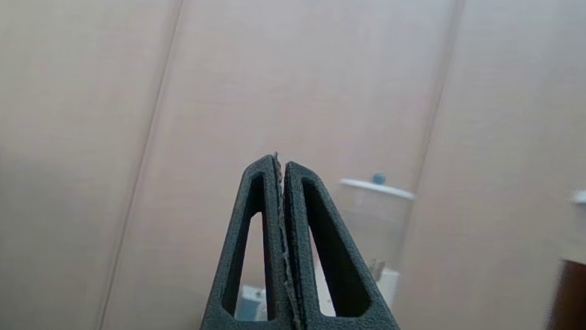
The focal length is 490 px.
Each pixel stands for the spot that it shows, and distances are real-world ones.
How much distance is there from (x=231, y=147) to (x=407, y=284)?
2.309 feet

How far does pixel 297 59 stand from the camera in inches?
58.12

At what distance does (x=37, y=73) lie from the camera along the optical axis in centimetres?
131.5

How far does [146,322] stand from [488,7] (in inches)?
55.91

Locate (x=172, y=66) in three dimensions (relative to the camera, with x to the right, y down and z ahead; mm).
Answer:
(-355, -290, 1402)

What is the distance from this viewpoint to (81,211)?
137.0cm

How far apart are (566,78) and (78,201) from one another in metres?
1.55

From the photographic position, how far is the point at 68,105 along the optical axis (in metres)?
1.34

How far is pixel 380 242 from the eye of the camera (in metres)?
1.25

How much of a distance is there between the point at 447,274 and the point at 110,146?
3.693 feet

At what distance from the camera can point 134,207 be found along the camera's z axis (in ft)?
4.61

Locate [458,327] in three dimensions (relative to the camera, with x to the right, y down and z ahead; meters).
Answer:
(0.531, 0.527, 1.616)

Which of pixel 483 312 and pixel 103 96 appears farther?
pixel 483 312

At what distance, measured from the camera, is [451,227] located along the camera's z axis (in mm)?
1597

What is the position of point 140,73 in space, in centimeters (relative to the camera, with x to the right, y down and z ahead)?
(-44.6, -26.7, 138.2)

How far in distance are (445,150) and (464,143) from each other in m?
0.07

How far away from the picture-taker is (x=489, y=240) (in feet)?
5.33

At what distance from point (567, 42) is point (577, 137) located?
0.981ft

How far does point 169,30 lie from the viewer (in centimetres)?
139.3
